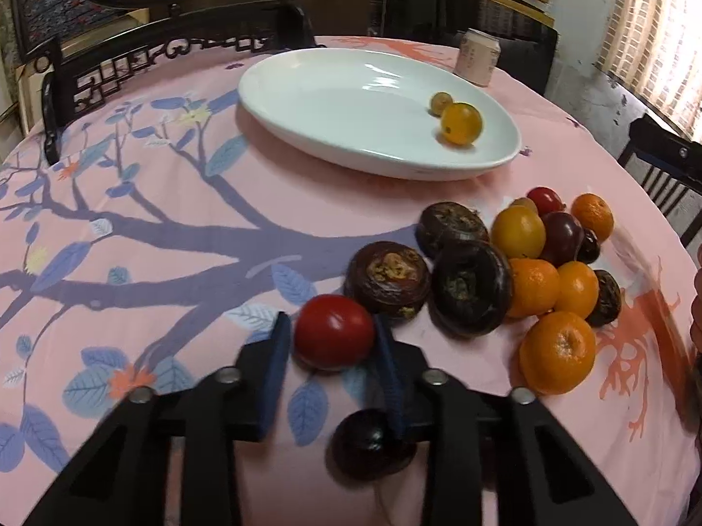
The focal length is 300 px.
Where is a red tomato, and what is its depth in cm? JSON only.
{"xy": [334, 332], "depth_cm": 10.3}
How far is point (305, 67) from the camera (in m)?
0.287
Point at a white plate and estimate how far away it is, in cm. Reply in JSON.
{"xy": [330, 96], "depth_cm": 26.9}
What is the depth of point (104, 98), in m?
0.264
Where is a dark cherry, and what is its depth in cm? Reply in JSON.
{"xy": [369, 444], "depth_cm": 8.1}
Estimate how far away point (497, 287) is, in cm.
11.2
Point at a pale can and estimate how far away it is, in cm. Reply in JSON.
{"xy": [479, 63], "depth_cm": 36.2}
